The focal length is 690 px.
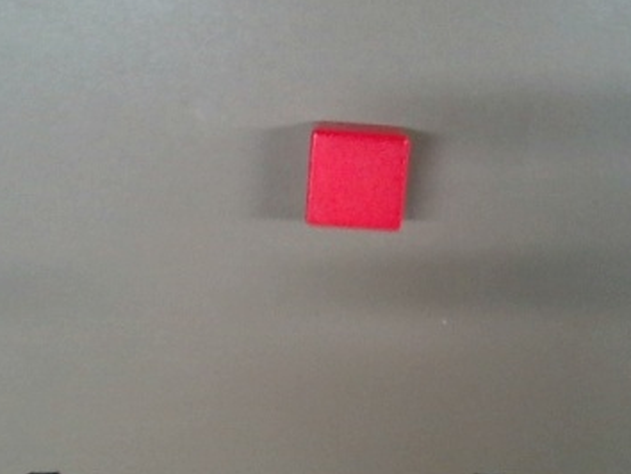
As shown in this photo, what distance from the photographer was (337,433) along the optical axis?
0.449 m

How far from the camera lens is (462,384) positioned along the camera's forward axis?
437mm

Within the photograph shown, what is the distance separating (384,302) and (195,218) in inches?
4.95

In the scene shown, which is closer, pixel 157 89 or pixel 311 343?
pixel 157 89

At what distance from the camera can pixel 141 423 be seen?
45.2 cm

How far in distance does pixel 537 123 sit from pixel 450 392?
0.573 feet

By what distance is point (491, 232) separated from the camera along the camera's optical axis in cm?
41.2

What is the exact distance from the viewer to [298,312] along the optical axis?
0.428m

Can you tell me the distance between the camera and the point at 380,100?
1.293 ft

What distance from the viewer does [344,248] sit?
0.417 meters

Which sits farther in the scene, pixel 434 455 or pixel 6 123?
pixel 434 455

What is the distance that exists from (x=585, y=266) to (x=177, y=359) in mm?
259

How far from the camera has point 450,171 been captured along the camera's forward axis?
403 millimetres

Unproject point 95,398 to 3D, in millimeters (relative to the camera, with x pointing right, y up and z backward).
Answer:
(-144, -106, -448)

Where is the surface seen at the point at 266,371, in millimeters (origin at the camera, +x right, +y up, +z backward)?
(-31, -86, -439)

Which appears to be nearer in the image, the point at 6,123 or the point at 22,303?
the point at 6,123

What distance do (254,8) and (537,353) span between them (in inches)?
10.54

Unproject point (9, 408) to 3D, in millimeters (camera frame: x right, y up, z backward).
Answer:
(-203, -114, -452)

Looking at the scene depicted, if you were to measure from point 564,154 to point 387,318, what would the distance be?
0.465ft

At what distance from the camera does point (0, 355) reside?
1.452 ft

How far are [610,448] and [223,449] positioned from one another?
254 mm
